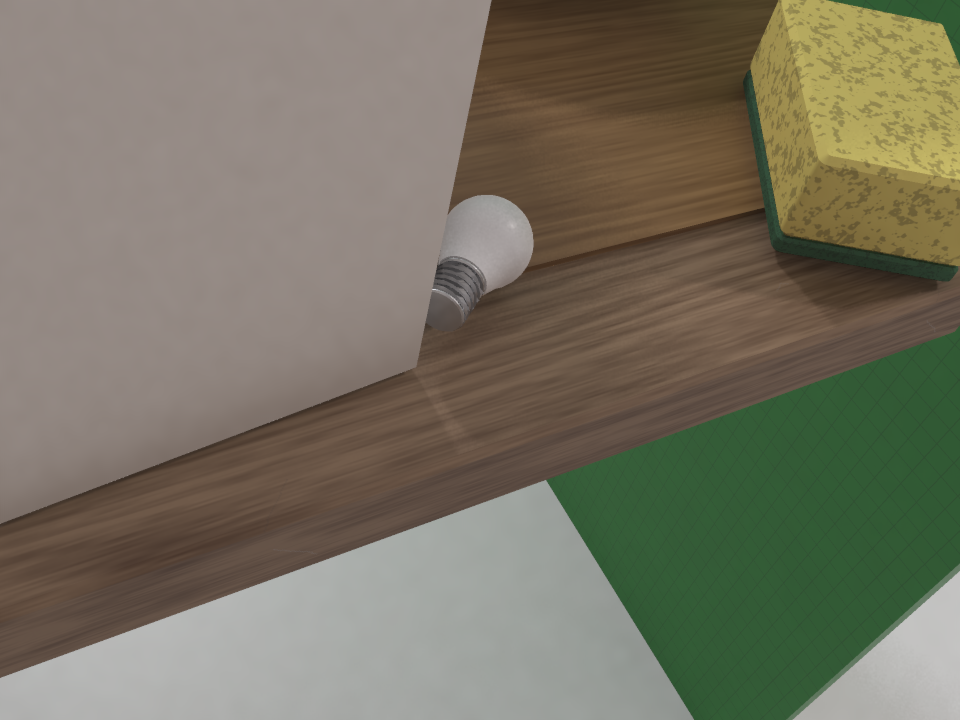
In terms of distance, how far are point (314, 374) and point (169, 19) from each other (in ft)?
0.336

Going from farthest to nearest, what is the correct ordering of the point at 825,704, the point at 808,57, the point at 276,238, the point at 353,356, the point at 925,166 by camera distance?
the point at 825,704 → the point at 808,57 → the point at 925,166 → the point at 353,356 → the point at 276,238

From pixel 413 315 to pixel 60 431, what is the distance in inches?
3.20

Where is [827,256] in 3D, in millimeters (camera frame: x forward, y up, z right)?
(311, 32, 106)

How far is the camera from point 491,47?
355 millimetres

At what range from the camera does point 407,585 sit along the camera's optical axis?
108.5 cm

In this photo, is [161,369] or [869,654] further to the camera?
[869,654]

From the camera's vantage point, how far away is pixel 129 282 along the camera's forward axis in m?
0.182

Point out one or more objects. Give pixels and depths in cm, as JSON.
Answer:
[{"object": "sponge", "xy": [858, 137], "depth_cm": 29.3}]

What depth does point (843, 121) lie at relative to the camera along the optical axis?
11.68 inches

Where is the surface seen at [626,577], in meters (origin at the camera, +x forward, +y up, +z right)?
(1.093, -0.233, 0.157)

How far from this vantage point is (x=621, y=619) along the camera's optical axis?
1.104 m

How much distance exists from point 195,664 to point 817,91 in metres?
0.870

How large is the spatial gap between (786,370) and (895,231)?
0.053 meters

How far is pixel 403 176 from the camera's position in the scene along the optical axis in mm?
201

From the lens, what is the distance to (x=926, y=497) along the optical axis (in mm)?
696

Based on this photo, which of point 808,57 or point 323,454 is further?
point 808,57

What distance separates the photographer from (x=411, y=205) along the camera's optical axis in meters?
0.209
